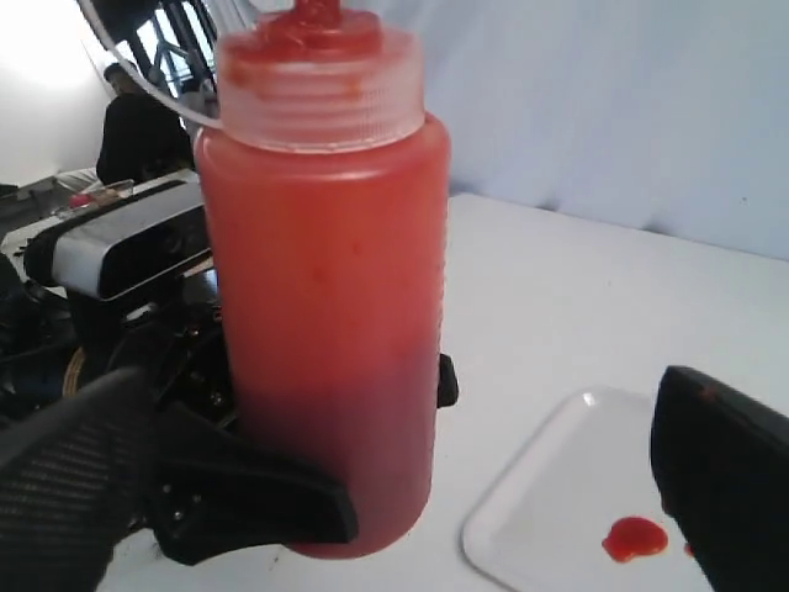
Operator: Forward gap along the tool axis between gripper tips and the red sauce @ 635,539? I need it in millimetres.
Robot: About 208 millimetres
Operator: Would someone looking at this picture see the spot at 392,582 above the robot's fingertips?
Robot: No
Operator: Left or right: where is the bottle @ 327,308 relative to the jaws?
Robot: Left
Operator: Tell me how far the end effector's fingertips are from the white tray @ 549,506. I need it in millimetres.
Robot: About 362 millimetres
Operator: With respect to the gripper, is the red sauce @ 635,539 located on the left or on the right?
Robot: Right
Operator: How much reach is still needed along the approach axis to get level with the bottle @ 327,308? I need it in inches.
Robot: About 1.6 inches
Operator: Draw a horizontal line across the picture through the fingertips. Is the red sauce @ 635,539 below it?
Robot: Yes
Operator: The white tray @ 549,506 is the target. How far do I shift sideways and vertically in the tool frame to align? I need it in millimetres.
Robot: Right by 112 millimetres, down by 237 millimetres
